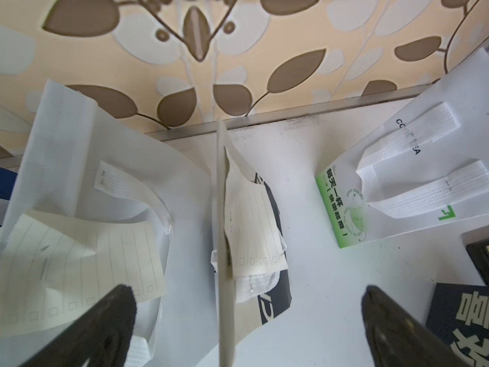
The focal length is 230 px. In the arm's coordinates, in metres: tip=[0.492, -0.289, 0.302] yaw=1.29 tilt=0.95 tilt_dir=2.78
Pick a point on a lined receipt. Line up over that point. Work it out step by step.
Lined receipt: at (66, 260)
Going straight down, the gripper lands at: (225, 294)
Gap right in the picture ≈ -0.123 m
Gap up in the picture ≈ 0.021 m
Picture right, in the arm's axes = (cos(yaw), sin(yaw)) = (cos(1.29), sin(1.29)) = (0.277, 0.961)
Picture up, in the arm's axes = (-sin(yaw), cos(yaw)) = (-0.961, 0.277)
Move = gap right × picture right + gap up × picture up = -0.123 × (0.277, 0.961) + 0.021 × (-0.961, 0.277) = (-0.054, -0.112) m
Goal = tip + move = (0.492, -0.289) + (-0.054, -0.112) = (0.438, -0.401) m
Length of the move = √((-0.054)² + (-0.112)²) = 0.124 m
Lined up before the move (within 0.02 m)? 0.124 ≥ 0.02, so no
